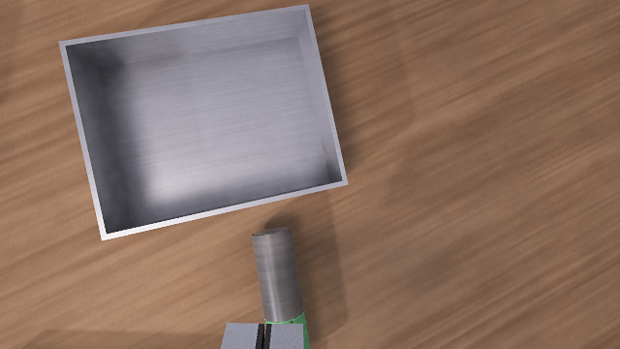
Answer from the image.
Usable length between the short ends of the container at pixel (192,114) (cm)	10.7
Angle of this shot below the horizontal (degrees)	82
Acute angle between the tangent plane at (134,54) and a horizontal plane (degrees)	90
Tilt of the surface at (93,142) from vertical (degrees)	0
